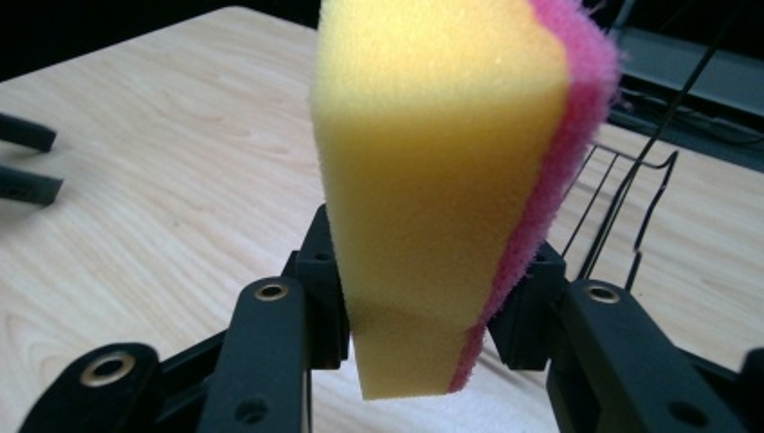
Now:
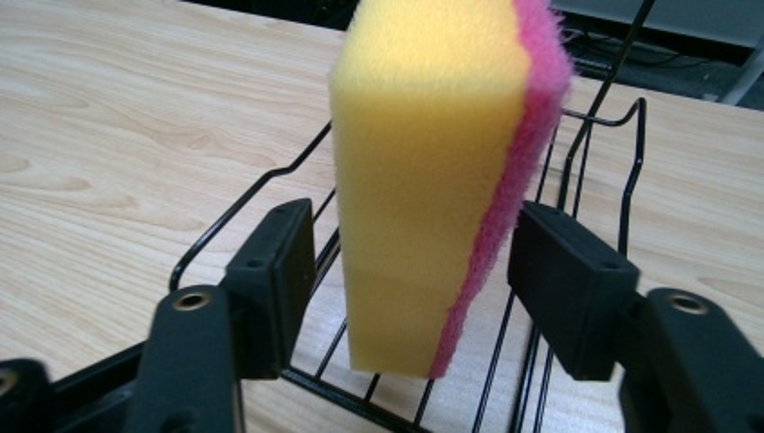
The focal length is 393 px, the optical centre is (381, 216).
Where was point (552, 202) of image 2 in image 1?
[602, 215]
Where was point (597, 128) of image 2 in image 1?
[647, 173]
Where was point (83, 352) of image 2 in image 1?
[294, 242]
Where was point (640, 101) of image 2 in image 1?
[674, 152]
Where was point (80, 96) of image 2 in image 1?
[276, 95]
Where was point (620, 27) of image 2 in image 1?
[705, 103]
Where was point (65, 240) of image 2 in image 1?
[277, 181]
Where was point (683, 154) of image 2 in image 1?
[713, 201]
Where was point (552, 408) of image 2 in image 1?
hidden
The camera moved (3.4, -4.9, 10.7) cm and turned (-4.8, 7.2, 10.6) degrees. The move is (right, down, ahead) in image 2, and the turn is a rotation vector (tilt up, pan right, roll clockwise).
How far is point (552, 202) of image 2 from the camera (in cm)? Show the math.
Same point in image 1: (602, 215)
Lens distortion: small
With the camera's turn undone = (602, 215) rotated by (4.8, -7.2, -10.6) degrees = (536, 149)
Shift in y = 149 − 202 = -53 px
Pixels from centre = 149 − 216 = -67 px
Depth = (focal length × move down − pixels from centre × move ahead) / shift = (393 × (-4.9) − (-67) × 10.7) / (-53) = (-1925.7 − (-716.9)) / (-53) = -1208.8 / (-53) = 22.8 cm
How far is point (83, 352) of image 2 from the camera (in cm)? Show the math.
Same point in image 1: (294, 242)
Lens distortion: small
With the camera's turn undone = (294, 242) rotated by (4.8, -7.2, -10.6) degrees = (245, 230)
Shift in x = 245 − 83 = 162 px
Pixels from centre = 245 − 381 = -136 px
Depth = (focal length × move right − pixels from centre × move ahead) / shift = (393 × 3.4 − (-136) × 10.7) / 162 = (1336.2 − (-1455.2)) / 162 = 2791.4 / 162 = 17.2 cm
